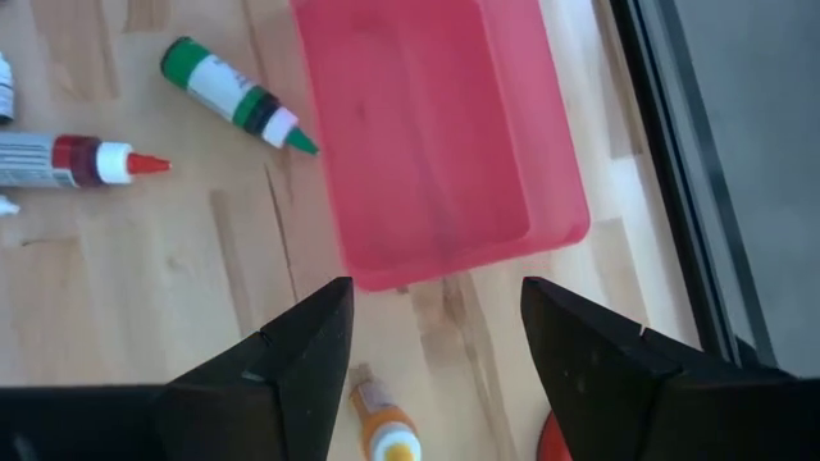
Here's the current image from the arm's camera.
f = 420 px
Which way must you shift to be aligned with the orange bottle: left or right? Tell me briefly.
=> Left, that's it.
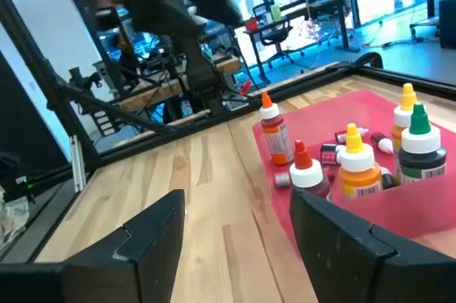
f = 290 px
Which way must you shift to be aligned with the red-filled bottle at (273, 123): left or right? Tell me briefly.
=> Right, that's it.
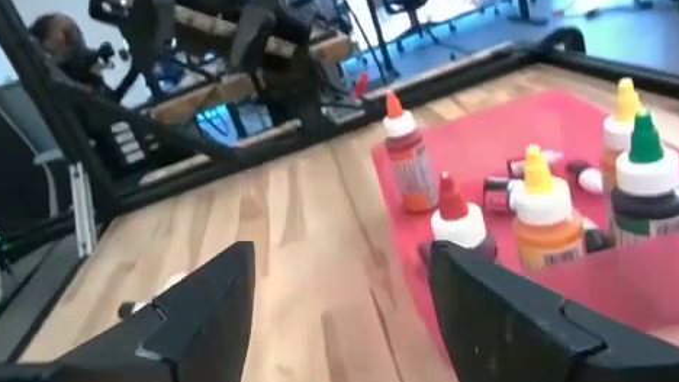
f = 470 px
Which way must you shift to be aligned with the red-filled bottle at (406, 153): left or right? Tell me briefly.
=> Right, that's it.
